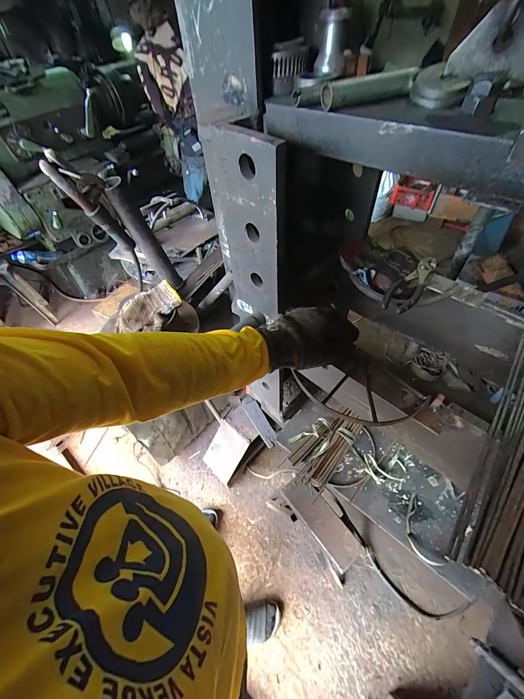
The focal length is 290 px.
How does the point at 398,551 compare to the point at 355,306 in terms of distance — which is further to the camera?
the point at 398,551

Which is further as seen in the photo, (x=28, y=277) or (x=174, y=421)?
(x=28, y=277)

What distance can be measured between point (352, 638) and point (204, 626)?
106.3 cm

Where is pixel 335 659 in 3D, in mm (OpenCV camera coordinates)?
(238, 998, 923)

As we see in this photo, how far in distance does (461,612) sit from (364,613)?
321 mm

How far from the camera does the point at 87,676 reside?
159 mm

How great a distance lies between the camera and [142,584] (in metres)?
0.221

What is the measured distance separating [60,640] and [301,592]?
3.783ft

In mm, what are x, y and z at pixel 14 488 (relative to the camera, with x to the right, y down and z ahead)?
(-158, 89, 183)

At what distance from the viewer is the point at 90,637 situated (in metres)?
0.172

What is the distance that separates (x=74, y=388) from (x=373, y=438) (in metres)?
0.937

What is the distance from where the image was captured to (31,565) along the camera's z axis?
6.60 inches

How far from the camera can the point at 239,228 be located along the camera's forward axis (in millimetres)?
483

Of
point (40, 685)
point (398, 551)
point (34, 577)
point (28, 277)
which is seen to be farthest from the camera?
point (28, 277)

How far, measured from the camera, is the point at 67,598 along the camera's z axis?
0.182 m

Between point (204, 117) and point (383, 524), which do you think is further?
point (383, 524)

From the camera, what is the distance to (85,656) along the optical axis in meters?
0.164

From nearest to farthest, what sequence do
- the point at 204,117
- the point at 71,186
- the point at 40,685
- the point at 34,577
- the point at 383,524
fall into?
the point at 40,685 < the point at 34,577 < the point at 204,117 < the point at 71,186 < the point at 383,524

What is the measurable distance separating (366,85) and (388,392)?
0.395 meters

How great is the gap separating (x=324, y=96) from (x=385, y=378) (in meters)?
0.384

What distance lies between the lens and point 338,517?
2.988 feet

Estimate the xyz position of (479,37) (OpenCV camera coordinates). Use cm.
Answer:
(20.9, -30.0, 27.5)

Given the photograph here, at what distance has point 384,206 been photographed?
93.79 inches
